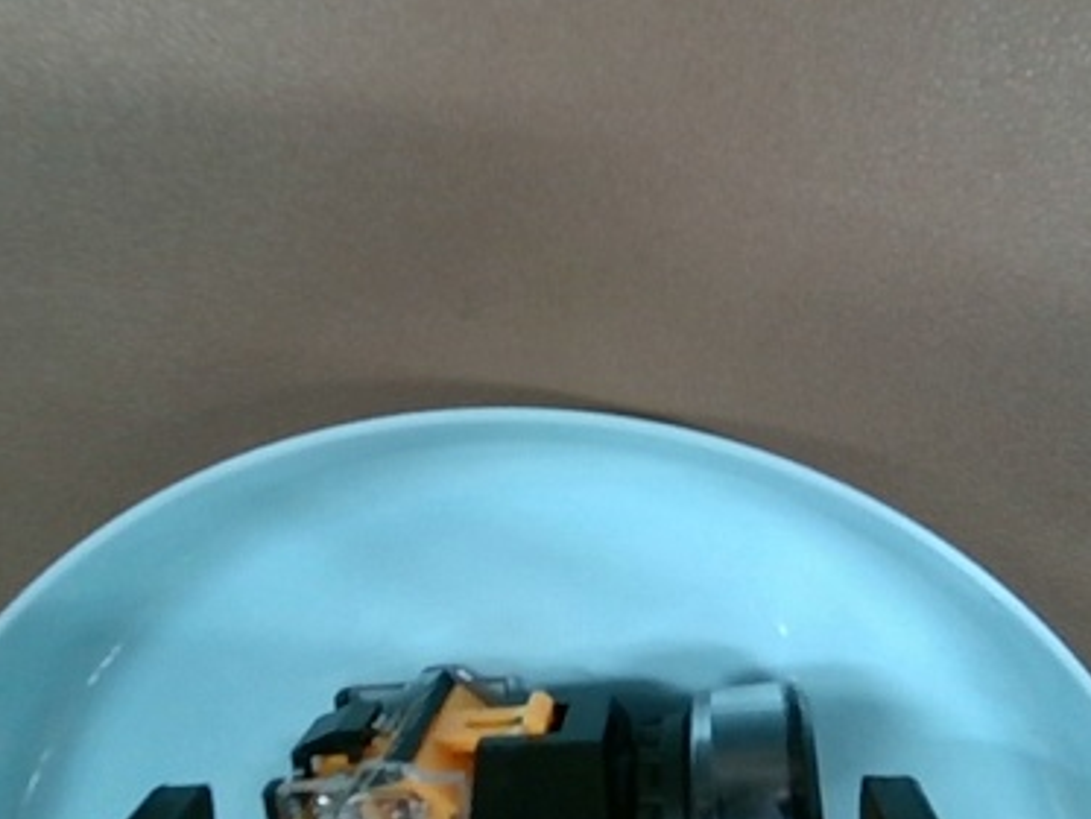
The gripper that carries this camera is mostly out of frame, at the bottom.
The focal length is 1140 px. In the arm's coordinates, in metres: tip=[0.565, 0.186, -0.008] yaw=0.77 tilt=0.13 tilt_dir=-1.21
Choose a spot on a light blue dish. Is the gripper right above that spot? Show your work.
Light blue dish: at (551, 542)
Spot straight below the gripper: (544, 806)
Error right in the picture ≈ 0.002 m
Error up in the picture ≈ 0.038 m
Picture right, in the arm's axes = (cos(yaw), sin(yaw)) = (cos(0.77), sin(0.77)) = (0.718, 0.696)
Picture up, in the arm's axes = (-sin(yaw), cos(yaw)) = (-0.696, 0.718)
Move = error right × picture right + error up × picture up = 0.002 × (0.718, 0.696) + 0.038 × (-0.696, 0.718) = (-0.025, 0.029) m
Target = tip + move = (0.565, 0.186) + (-0.025, 0.029) = (0.540, 0.215) m
Length of the move = √((-0.025)² + 0.029²) = 0.038 m
Lined up (within 0.02 m)? 0.038 ≥ 0.02, so no
